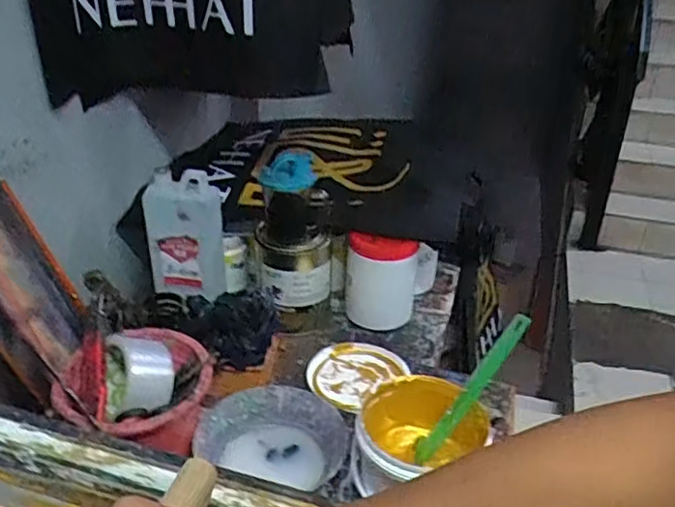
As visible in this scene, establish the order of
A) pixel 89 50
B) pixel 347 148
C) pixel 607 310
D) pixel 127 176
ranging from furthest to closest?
1. pixel 607 310
2. pixel 347 148
3. pixel 127 176
4. pixel 89 50

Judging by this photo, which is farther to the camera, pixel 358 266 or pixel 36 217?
pixel 358 266

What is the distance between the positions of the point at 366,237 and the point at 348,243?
0.027m

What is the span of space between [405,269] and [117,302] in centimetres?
39.2

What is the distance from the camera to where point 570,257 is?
262.0cm

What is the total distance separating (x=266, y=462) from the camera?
27.31 inches

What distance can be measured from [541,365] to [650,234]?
687 mm

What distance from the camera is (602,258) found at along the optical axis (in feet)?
8.419

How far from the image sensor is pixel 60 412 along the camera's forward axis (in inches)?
23.86

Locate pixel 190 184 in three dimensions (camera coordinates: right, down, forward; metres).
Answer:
(-0.206, -0.097, 0.898)

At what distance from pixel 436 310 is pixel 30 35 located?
673mm

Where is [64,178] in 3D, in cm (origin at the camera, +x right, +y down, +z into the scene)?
(-37.1, -10.2, 86.7)

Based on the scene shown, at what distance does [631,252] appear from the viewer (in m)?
2.590

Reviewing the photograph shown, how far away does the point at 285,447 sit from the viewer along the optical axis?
711 mm

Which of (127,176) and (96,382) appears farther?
(127,176)

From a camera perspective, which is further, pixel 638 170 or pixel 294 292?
pixel 638 170

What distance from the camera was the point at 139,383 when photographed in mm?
648

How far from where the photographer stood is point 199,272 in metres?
0.931

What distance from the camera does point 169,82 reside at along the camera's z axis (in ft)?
3.144

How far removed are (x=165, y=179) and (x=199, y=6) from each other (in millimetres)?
237

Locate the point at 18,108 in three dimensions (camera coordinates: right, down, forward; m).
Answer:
(-0.381, -0.173, 0.765)

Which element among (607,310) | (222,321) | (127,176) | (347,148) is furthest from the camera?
(607,310)

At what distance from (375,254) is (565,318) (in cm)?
187.5
